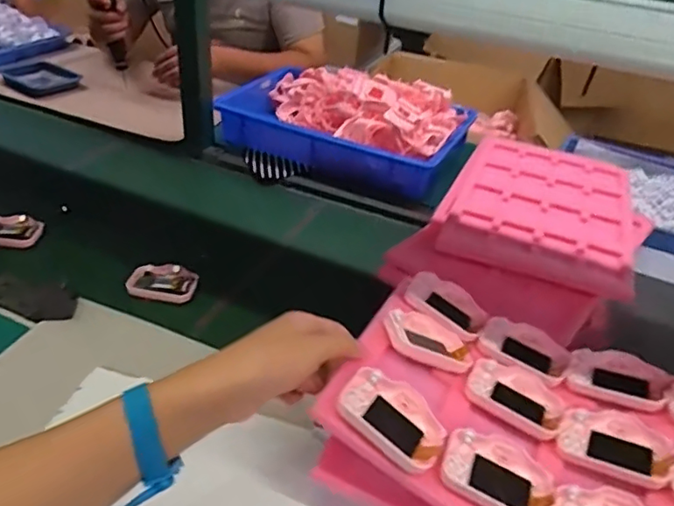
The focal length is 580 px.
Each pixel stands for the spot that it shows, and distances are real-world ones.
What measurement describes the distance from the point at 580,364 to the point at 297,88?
0.828m

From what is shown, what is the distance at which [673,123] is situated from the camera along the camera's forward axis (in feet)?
6.874

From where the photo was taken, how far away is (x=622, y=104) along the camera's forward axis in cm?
207.0

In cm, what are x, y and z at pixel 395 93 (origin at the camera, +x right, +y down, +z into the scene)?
(10.3, -28.3, 102.5)

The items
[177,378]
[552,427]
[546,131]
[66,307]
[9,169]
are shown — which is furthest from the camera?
[546,131]

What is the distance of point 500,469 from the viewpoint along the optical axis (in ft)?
1.476

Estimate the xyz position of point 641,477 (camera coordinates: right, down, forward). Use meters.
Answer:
(0.234, 0.173, 0.445)

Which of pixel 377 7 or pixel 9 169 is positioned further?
pixel 9 169

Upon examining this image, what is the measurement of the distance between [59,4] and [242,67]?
1.148 metres

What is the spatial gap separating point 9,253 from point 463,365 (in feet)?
2.046

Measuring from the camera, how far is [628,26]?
32.3 centimetres

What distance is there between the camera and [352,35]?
229.3 centimetres

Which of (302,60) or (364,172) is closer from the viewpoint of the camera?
(364,172)

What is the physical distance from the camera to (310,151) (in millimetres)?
1010

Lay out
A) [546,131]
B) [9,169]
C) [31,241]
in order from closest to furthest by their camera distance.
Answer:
[31,241]
[9,169]
[546,131]

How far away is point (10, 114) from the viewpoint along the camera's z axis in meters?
1.190

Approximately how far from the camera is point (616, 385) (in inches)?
20.86

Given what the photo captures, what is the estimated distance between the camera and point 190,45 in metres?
0.968

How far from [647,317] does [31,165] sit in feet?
3.196

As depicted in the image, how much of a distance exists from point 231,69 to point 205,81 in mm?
310

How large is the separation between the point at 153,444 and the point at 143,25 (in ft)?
4.319

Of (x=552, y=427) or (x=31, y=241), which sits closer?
(x=552, y=427)

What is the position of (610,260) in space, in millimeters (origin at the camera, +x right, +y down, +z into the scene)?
(335, 9, 708)
